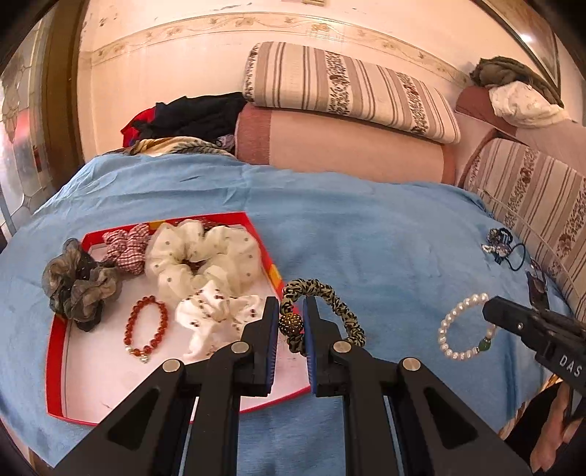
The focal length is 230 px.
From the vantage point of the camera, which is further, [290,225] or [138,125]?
[138,125]

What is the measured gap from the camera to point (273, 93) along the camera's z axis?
509 millimetres

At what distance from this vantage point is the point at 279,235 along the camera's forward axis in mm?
342

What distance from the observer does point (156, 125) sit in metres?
0.613

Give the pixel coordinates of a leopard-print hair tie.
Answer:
(330,300)

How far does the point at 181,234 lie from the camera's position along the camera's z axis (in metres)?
0.230

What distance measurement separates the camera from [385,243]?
0.369 m

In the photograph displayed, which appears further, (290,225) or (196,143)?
(196,143)

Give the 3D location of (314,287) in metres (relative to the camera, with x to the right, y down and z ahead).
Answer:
(0.015, 0.027, 0.140)

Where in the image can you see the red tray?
(55, 366)

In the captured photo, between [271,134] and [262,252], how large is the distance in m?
0.458

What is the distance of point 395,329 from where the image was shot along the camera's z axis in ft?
0.763

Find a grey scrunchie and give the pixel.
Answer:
[77,286]

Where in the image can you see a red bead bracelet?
[147,328]

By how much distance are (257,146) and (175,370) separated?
25.47 inches

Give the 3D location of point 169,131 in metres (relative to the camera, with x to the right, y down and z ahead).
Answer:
(-0.409, -0.383, 0.607)

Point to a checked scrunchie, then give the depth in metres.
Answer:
[126,247], 0.229 metres

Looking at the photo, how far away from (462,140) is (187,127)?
104.8 cm

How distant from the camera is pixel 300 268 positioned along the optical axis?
0.978ft

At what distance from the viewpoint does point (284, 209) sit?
1.331 ft

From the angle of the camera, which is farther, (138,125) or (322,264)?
(138,125)

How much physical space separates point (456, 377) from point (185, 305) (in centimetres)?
29.3
